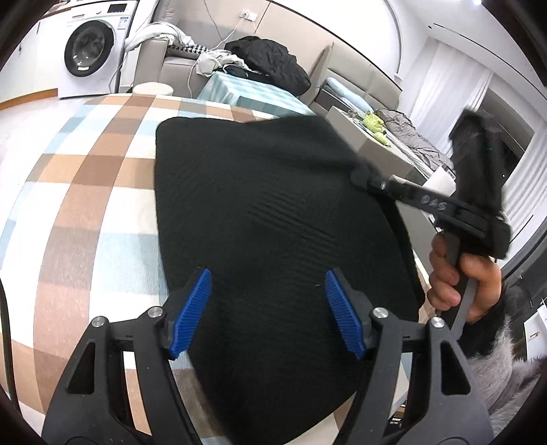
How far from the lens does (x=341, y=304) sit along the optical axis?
86mm

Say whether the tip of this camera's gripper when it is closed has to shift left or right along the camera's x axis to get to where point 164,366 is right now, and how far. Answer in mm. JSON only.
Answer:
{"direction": "left", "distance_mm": 31}

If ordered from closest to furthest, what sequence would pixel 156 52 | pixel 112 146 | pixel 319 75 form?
pixel 112 146
pixel 156 52
pixel 319 75

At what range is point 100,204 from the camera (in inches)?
7.22

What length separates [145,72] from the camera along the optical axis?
1103 millimetres

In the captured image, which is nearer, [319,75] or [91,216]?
[91,216]

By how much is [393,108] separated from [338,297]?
14.873ft

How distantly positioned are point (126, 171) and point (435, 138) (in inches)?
173.44

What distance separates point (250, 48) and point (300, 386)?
200.0cm

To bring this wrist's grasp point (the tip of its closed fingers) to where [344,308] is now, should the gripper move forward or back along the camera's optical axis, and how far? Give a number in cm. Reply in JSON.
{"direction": "back", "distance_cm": 4.8}

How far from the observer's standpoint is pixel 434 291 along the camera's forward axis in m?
0.193

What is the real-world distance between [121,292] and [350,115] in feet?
4.118

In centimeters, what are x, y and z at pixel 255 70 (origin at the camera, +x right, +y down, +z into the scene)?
(-8.4, -119.8, 144.0)

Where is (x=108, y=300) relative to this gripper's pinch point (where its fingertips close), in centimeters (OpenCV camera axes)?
(-13.3, 3.6, 0.1)

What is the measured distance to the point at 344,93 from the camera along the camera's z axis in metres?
2.201

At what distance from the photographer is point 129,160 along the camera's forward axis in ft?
0.799

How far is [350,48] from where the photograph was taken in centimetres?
209.1

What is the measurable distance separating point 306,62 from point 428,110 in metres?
2.579

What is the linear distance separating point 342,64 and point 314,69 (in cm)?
43.4

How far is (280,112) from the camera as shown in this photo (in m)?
1.137

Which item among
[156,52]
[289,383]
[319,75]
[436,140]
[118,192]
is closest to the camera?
[289,383]

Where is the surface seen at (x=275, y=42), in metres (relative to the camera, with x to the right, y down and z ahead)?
(0.087, -1.644, 1.509)

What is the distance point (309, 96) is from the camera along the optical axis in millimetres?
2443

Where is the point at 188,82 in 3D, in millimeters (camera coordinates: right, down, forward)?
(-591, -1023, 1304)

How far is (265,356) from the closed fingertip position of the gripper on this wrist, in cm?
6.9

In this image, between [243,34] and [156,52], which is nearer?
[156,52]

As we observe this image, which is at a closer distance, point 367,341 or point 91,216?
point 367,341
